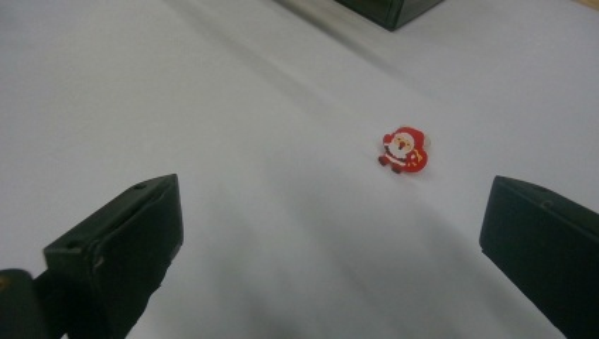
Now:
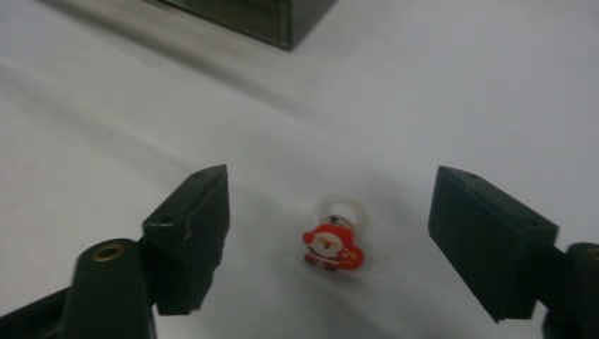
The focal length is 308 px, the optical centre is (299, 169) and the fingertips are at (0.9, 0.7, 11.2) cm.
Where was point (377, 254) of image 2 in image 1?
[435, 173]
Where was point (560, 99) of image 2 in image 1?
out of view
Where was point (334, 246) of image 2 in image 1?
[406, 147]
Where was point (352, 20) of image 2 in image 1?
[448, 22]
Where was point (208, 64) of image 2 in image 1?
[327, 26]
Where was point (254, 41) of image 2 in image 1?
[365, 19]
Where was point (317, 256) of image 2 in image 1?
[389, 156]
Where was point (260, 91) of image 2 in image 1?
[364, 52]
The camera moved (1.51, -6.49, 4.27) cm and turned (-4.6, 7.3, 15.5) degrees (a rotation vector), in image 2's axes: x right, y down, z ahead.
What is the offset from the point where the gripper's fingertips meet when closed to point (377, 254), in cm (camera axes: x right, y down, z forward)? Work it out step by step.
Same point in image 1: (435, 173)
Lens distortion: small
Corrected for the turn = (435, 173) rotated by (4.6, -7.3, -15.5) degrees = (385, 119)
Parallax in y = 119 - 254 = -135 px
Pixels from centre = 119 - 169 = -50 px
Depth = (focal length * move down - pixels from centre * move ahead) / parallax = (308 * (-6.49) - (-50) * 4.27) / (-135) = (-1998.92 - (-213.5)) / (-135) = -1785.42 / (-135) = 13.2 cm
Right of the camera = (x - centre x) * depth / focal length = (377 - 299) * 13.2 / 308 = 3.3 cm
Down from the camera = (y - centre y) * depth / focal length = (254 - 169) * 13.2 / 308 = 3.6 cm
Offset = (right, down, depth) - fingertips = (3.3, 3.6, 13.2) - (0.9, 0.7, 11.2) = (2.4, 2.9, 2.0) cm
Between the fingers? no
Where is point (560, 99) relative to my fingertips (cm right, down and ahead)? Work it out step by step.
Same point in image 1: out of view, so can't triangulate
Depth ~ 17.7 cm
Right of the camera ~ 15.2 cm
Down from the camera ~ -4.0 cm
Offset = (right, down, depth) - fingertips = (15.2, -4.0, 17.7) - (0.9, 0.7, 11.2) = (14.3, -4.7, 6.5) cm
Between the fingers? no
